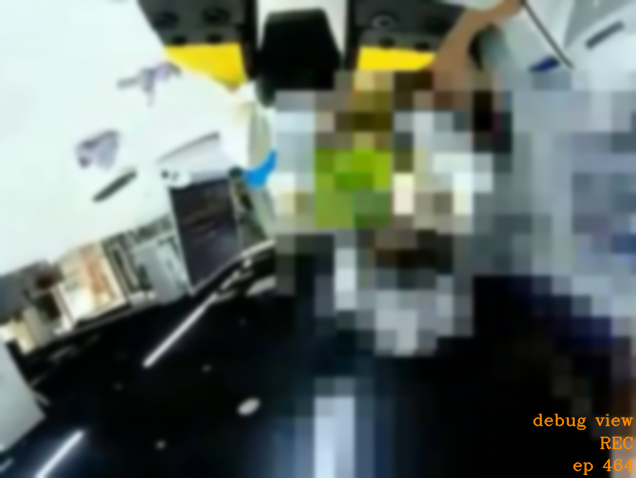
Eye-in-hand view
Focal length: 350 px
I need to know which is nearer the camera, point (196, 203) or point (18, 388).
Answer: Point (196, 203).
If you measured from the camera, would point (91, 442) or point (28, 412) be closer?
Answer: Point (91, 442).
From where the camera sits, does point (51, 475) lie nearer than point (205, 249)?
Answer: No.
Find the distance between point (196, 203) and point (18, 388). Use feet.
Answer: 16.6 ft.
